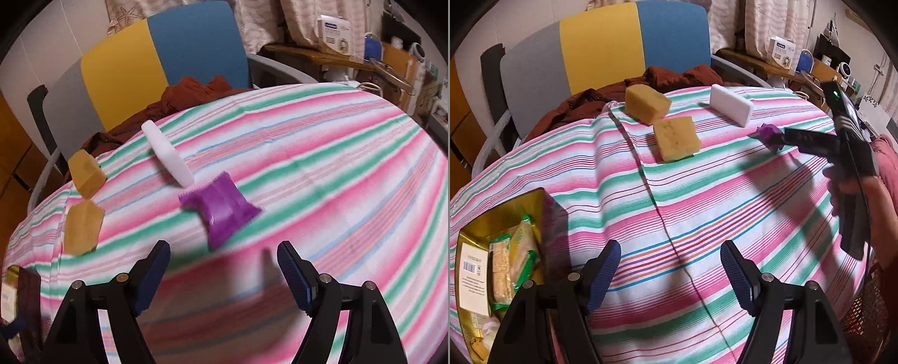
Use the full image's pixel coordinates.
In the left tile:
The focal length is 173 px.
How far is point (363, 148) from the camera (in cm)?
17.8
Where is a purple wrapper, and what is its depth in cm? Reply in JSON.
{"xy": [224, 210], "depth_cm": 14.0}
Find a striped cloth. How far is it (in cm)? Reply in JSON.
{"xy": [336, 182], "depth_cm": 16.0}
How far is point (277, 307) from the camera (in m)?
0.109
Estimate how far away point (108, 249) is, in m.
0.166
